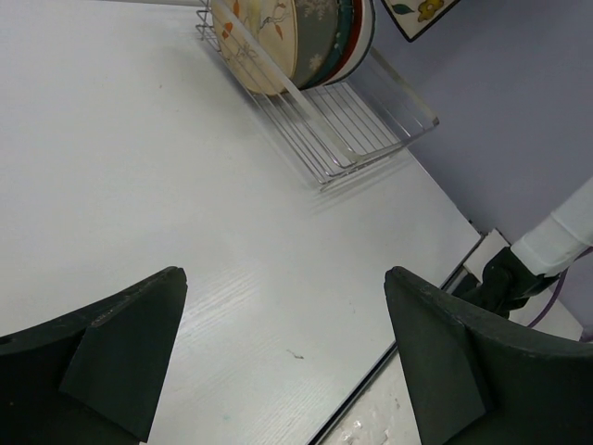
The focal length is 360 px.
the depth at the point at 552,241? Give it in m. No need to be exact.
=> 0.47 m
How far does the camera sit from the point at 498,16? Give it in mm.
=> 657 mm
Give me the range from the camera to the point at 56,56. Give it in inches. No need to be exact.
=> 19 in
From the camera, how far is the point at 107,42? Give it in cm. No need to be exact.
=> 53 cm
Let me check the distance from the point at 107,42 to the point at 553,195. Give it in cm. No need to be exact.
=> 83 cm
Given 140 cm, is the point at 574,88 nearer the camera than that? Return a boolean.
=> true
